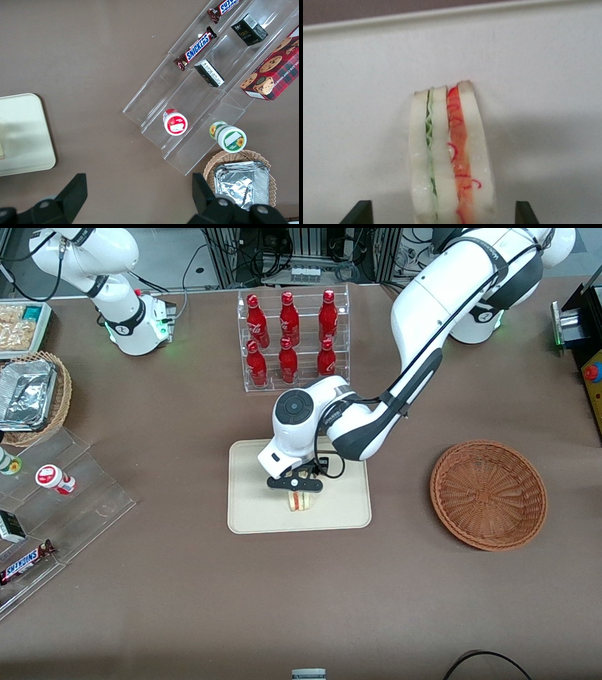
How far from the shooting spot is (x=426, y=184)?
5.57 inches

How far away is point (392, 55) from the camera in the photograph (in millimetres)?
215

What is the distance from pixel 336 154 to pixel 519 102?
15.4 centimetres

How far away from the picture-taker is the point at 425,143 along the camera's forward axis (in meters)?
0.160

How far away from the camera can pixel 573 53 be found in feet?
0.691

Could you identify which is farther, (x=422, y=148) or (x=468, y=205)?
(x=422, y=148)

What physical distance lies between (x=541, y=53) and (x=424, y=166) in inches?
5.14

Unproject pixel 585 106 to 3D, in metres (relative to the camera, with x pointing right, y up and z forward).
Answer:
(0.108, 0.004, 0.214)

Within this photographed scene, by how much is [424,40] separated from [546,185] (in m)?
0.154

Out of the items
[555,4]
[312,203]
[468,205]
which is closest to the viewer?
[468,205]

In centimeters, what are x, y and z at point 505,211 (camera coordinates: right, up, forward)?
(4.5, -8.4, 22.3)

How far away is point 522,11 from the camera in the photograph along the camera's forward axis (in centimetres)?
20.9

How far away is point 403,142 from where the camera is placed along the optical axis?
221mm

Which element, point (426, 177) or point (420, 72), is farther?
point (420, 72)

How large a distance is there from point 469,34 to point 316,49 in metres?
0.120

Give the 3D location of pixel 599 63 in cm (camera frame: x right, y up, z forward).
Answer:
(11.8, 3.9, 21.1)

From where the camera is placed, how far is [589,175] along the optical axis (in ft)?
0.716

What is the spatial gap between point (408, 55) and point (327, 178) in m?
0.122

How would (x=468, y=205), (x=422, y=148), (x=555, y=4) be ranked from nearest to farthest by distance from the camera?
(x=468, y=205), (x=422, y=148), (x=555, y=4)

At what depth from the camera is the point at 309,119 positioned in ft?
0.726

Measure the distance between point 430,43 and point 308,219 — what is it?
0.586 ft

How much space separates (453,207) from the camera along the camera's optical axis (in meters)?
0.134
